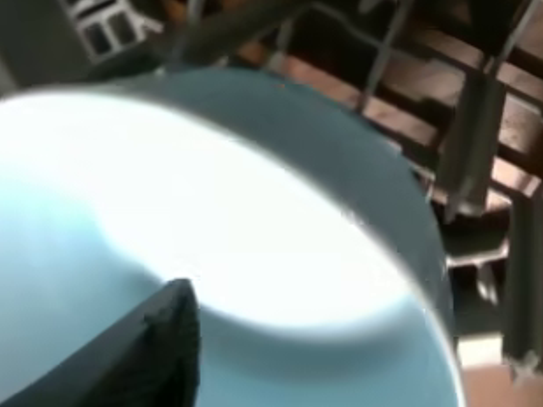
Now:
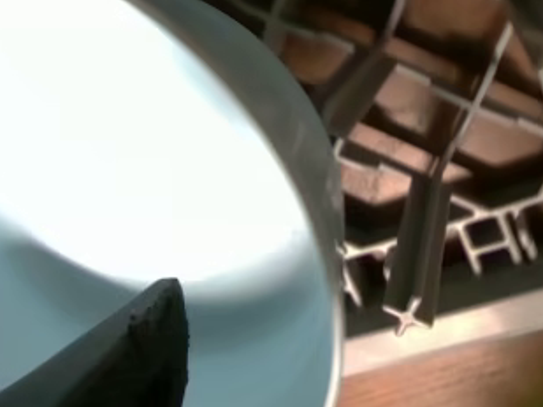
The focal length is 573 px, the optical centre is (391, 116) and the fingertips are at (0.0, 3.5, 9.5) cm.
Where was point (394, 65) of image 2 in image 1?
[505, 96]
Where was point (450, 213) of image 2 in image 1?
out of view
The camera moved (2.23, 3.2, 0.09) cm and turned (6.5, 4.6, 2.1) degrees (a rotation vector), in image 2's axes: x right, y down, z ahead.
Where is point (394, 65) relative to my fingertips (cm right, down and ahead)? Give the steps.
In image 1: (505, 96)
Lens distortion: small
Without the rotation = (505, 96) rotated by (-6.5, -4.6, -2.1) degrees = (458, 158)
Shift in y = 158 − 65 = 93 px
Pixels from centre = 158 − 116 = 42 px
Depth = (focal length × move down − pixels from centre × move ahead) ÷ shift = (573 × 3.2 − 42 × 0.09) ÷ 93 = (1833.6 − 3.78) ÷ 93 = 1829.82 ÷ 93 = 19.7 cm
Right of the camera = (x − centre x) × depth ÷ focal length = (394 − 391) × 19.7 ÷ 573 = 0.1 cm
Down from the camera = (y − centre y) × depth ÷ focal length = (65 − 116) × 19.7 ÷ 573 = -1.8 cm
Offset = (right, down, depth) − fingertips = (0.1, -1.8, 19.7) − (0.0, 3.5, 9.5) = (0.1, -5.3, 10.2) cm
Between the fingers? no
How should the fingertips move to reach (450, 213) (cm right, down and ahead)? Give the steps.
In image 1: out of view, so can't triangulate
Estimated depth ≈ 21.9 cm
Right of the camera = (x − centre x) × depth ÷ focal length = (450 − 391) × 21.9 ÷ 573 = 2.3 cm
Down from the camera = (y − centre y) × depth ÷ focal length = (213 − 116) × 21.9 ÷ 573 = 3.7 cm
Offset = (right, down, depth) − fingertips = (2.3, 3.7, 21.9) − (0.0, 3.5, 9.5) = (2.3, 0.2, 12.4) cm
Between the fingers? no
